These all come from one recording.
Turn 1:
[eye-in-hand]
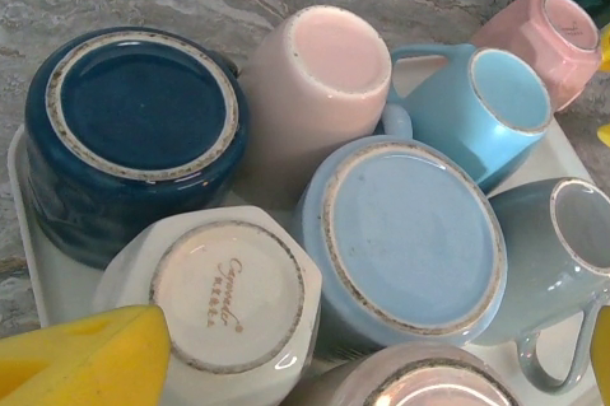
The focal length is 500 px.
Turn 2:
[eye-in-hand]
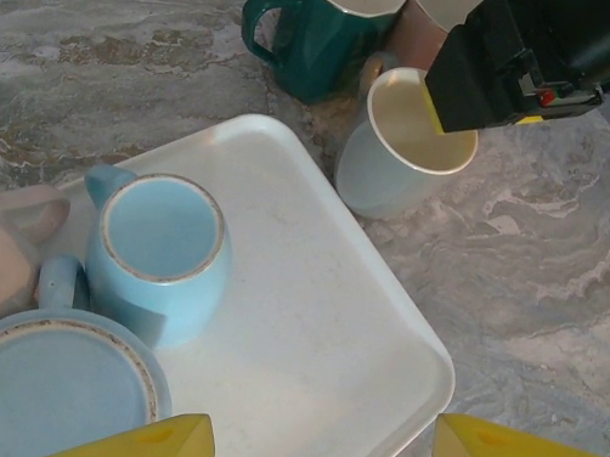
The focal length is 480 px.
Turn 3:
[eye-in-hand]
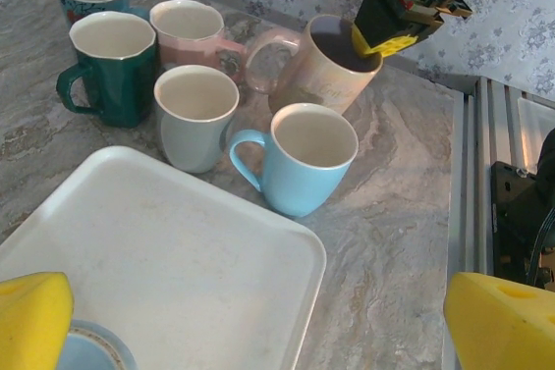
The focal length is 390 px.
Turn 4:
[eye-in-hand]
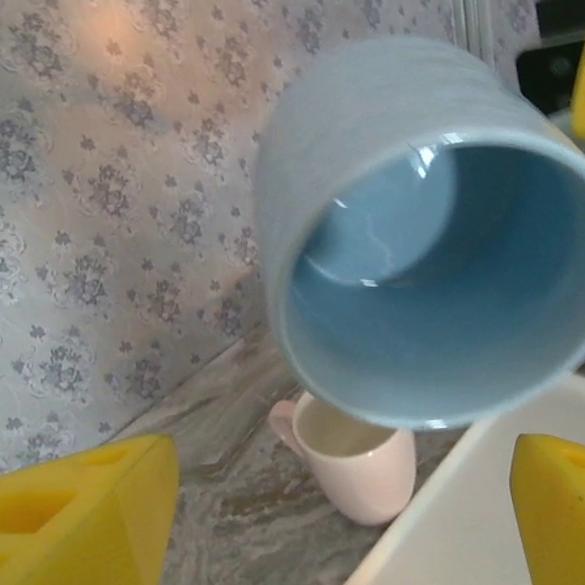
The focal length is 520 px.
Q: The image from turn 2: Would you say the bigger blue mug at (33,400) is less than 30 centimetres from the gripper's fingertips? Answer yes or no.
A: yes
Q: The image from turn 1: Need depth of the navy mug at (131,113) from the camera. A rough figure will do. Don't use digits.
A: nineteen centimetres
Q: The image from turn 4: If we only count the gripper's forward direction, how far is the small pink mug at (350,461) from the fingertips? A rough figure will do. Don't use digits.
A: seventeen centimetres
